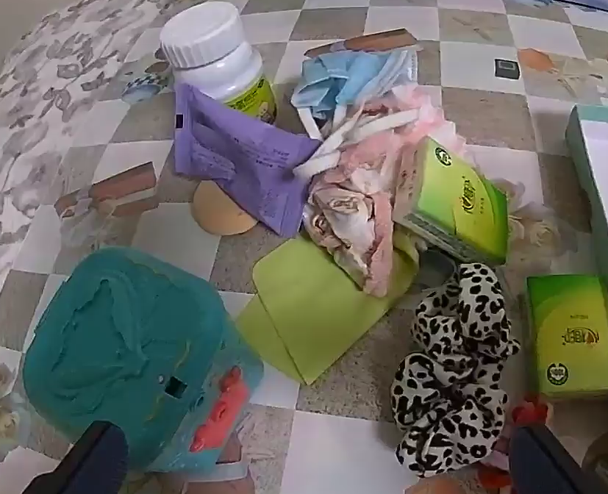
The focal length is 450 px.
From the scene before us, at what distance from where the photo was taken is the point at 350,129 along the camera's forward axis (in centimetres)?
21.6

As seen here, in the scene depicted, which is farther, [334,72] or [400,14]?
[400,14]

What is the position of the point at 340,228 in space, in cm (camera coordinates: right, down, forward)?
(1.8, -0.9, 22.3)

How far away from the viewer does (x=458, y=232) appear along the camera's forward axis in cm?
21.0

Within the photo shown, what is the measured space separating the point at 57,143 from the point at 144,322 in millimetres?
309

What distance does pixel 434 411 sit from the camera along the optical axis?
18.0 cm

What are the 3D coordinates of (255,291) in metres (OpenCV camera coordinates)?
(-0.028, 0.025, 0.258)

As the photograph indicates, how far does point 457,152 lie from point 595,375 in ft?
0.470

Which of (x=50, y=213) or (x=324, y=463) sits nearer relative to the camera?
(x=324, y=463)

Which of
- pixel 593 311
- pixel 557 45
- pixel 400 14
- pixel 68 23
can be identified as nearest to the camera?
pixel 593 311

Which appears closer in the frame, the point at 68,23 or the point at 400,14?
the point at 400,14

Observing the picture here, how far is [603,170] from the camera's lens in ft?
0.832

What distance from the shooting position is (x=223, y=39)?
0.774 ft

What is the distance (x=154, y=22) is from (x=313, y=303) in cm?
41.2

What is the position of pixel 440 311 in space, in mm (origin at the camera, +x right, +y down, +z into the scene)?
(65, 30, 207)

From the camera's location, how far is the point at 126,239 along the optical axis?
29.6 cm

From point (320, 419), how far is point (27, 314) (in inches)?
8.85

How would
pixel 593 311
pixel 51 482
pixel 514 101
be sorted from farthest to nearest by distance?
pixel 514 101 > pixel 593 311 > pixel 51 482

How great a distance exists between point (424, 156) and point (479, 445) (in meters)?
0.137

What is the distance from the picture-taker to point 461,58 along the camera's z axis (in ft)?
1.096

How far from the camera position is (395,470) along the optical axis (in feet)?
0.634

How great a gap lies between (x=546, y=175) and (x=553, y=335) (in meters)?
0.123

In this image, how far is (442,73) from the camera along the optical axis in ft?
1.075
